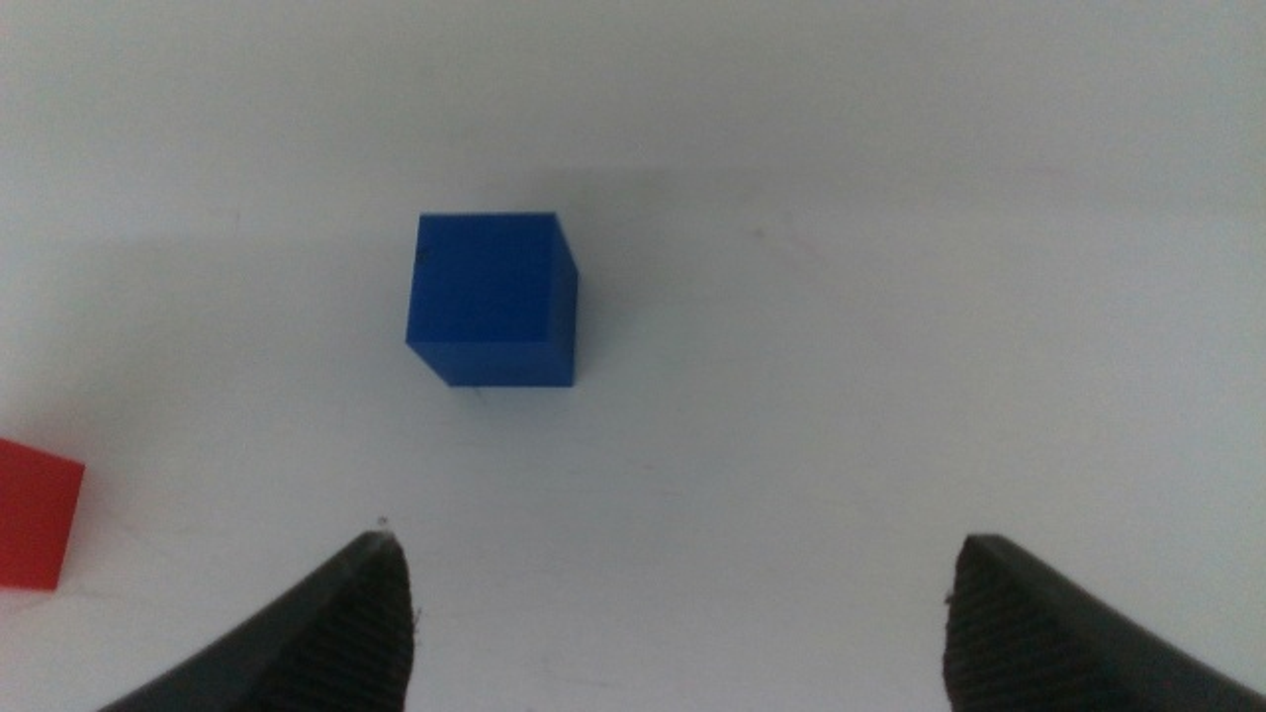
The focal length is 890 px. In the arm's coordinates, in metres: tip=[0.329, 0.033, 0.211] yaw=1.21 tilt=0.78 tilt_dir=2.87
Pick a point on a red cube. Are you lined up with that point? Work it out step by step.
Red cube: at (36, 515)
Spot straight below the gripper: (706, 701)
Gap right in the picture ≈ -0.241 m
Gap up in the picture ≈ 0.063 m
Picture right, in the arm's axes = (cos(yaw), sin(yaw)) = (cos(1.21), sin(1.21)) = (0.353, 0.936)
Picture up, in the arm's axes = (-sin(yaw), cos(yaw)) = (-0.936, 0.353)
Move = gap right · picture right + gap up · picture up = -0.241 · (0.353, 0.936) + 0.063 · (-0.936, 0.353) = (-0.144, -0.203) m
New position = tip + move = (0.329, 0.033) + (-0.144, -0.203) = (0.185, -0.170) m
Length of the move = √((-0.144)² + (-0.203)²) = 0.249 m
Lined up (within 0.02 m)? 0.249 ≥ 0.02, so no
